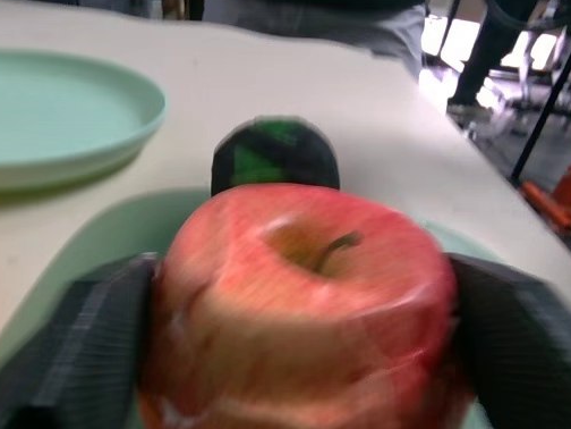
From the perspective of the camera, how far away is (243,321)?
2.74 inches

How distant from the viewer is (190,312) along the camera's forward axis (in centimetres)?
7.4

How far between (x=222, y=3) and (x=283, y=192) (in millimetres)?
872

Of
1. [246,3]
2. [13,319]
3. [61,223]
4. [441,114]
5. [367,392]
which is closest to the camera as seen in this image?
[367,392]

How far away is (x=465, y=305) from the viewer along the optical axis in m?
0.085

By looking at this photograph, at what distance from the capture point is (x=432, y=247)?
3.72 inches

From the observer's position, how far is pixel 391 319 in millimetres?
73

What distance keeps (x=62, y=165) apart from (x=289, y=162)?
0.376 feet

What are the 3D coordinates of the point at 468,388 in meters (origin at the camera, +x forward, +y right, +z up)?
(0.083, 0.034, -0.032)

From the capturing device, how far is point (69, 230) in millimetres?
193

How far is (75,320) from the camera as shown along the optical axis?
0.206 feet

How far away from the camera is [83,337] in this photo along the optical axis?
0.195 ft

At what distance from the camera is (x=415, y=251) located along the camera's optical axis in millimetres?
90

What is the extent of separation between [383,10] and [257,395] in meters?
0.919

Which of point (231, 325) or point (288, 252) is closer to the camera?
point (231, 325)

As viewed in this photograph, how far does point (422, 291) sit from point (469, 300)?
11 mm

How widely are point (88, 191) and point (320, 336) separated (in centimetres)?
19.0

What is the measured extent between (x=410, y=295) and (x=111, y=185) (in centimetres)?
19.4

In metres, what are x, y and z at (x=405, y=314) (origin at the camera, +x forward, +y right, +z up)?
(0.075, 0.020, -0.017)

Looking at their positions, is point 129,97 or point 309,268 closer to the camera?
point 309,268

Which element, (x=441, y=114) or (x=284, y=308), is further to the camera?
(x=441, y=114)

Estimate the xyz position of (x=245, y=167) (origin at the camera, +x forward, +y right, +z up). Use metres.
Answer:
(0.165, -0.015, 0.017)

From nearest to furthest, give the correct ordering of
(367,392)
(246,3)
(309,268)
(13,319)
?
(367,392) → (309,268) → (13,319) → (246,3)
